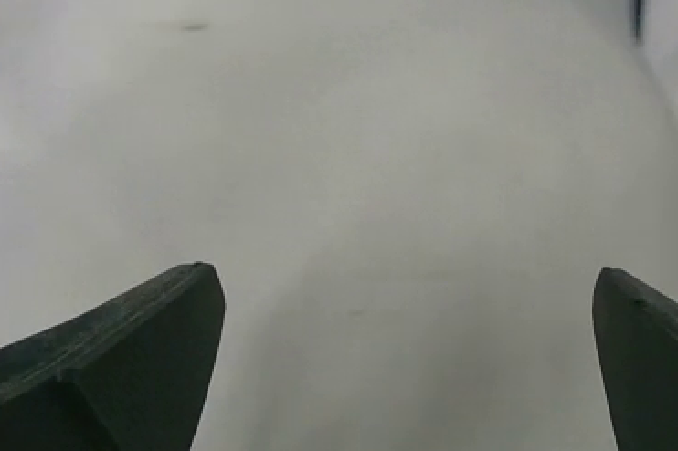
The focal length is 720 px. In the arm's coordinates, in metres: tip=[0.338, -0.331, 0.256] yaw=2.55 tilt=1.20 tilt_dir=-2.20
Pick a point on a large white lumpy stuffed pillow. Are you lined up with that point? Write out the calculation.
Large white lumpy stuffed pillow: pixel (328, 121)
Going straight down, the gripper lands at: (393, 323)
Gap right in the image ~ -0.022 m
Gap up in the image ~ 0.063 m
Image right, in the arm's axes = (cos(yaw), sin(yaw)) = (cos(2.55), sin(2.55)) = (-0.830, 0.558)
Image up, in the arm's axes = (-sin(yaw), cos(yaw)) = (-0.558, -0.830)
Move = gap right * image right + gap up * image up = -0.022 * (-0.830, 0.558) + 0.063 * (-0.558, -0.830) = (-0.017, -0.065) m
Goal = tip + move = (0.338, -0.331) + (-0.017, -0.065) = (0.321, -0.396) m
Length of the move = sqrt((-0.017)**2 + (-0.065)**2) = 0.067 m
Lined up (within 0.02 m)? 0.067 >= 0.02, so no
